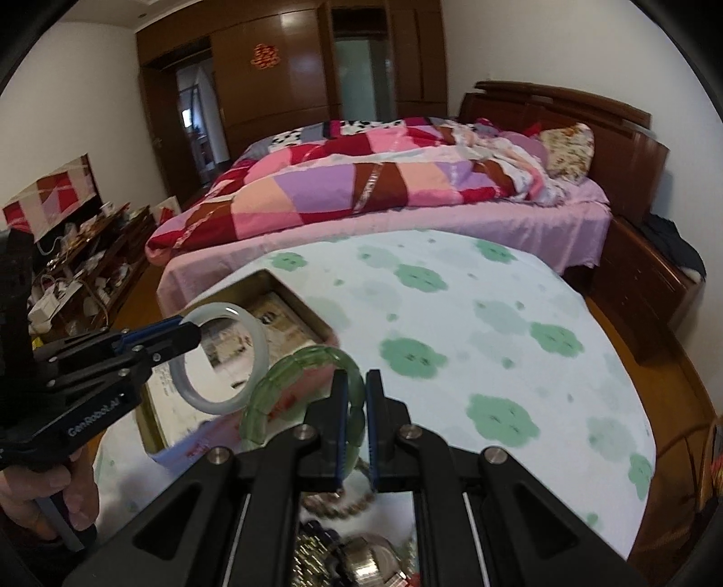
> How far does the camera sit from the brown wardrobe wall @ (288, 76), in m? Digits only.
2.144
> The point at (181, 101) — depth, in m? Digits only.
2.500
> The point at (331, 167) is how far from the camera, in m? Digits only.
0.829
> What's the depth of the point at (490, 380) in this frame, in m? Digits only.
0.226
